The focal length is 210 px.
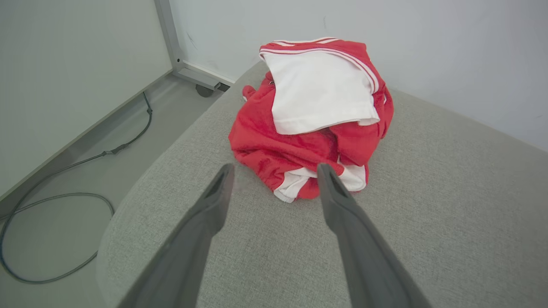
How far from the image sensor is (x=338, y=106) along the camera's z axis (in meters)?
0.21

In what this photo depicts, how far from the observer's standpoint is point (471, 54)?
42.6cm

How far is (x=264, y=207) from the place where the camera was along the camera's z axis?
22.9 cm

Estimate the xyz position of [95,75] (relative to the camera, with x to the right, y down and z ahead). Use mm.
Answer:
(-471, -194, 540)

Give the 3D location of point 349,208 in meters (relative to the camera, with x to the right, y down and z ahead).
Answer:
(0.029, 0.022, 0.077)

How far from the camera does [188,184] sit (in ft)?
0.81

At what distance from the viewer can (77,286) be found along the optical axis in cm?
42.3

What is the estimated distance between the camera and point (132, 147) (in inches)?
25.74

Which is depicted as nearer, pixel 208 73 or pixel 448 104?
pixel 448 104

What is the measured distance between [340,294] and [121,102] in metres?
0.76

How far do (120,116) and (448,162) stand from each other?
2.841 feet

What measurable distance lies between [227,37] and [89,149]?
0.56 m

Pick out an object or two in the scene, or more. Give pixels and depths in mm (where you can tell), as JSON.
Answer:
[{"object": "floor", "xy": [85, 149], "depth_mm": 626}, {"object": "dark cable", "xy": [80, 194]}]

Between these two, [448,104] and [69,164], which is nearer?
[448,104]

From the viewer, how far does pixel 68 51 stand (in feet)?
1.51

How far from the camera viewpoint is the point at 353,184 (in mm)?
218

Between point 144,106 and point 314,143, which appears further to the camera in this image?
point 144,106

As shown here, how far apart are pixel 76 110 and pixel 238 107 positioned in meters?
0.51
